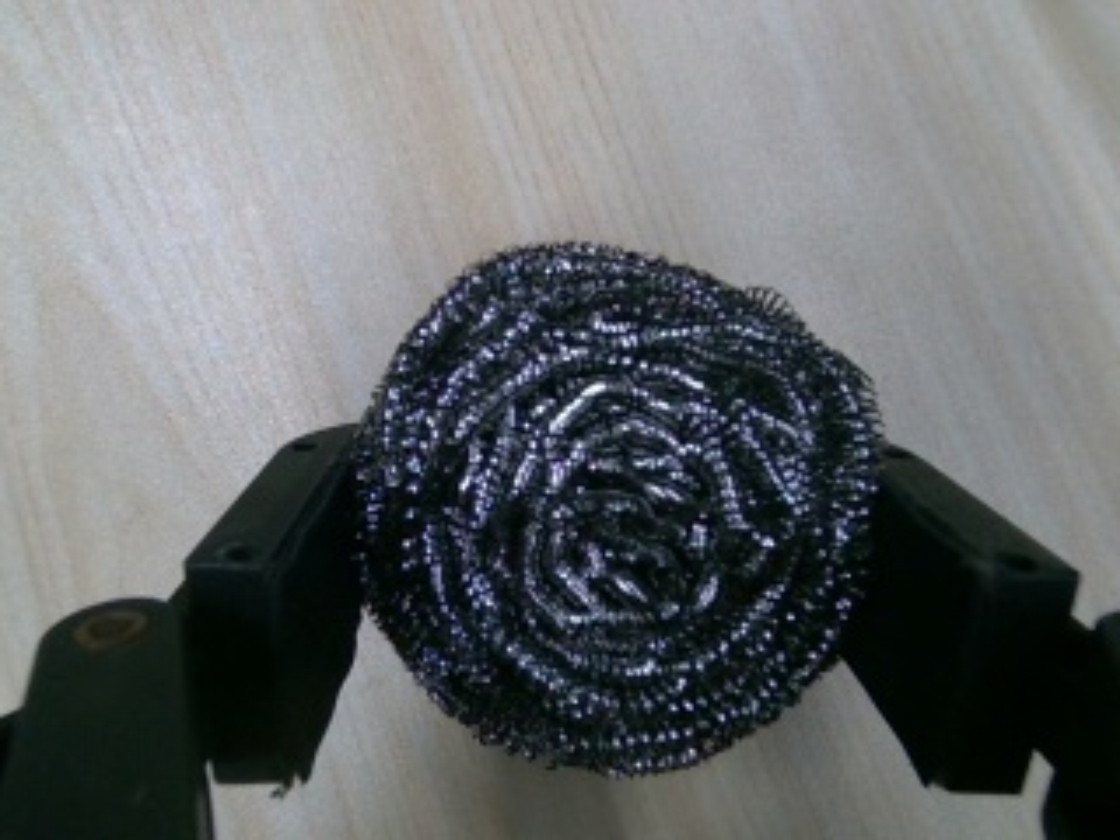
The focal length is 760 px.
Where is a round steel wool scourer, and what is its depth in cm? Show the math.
Position in the image: (621, 439)
Endpoints: (357, 438), (857, 585)
Span in the image = √((857 - 357)² + (585 - 438)²) = 521 px
Real span ≈ 4.7 cm
Distance from the camera = focal length × real span / span in the image = 760 × 4.7 / 521 = 6.9 cm
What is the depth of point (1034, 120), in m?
0.110
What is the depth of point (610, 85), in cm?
11.3
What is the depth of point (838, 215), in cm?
11.2
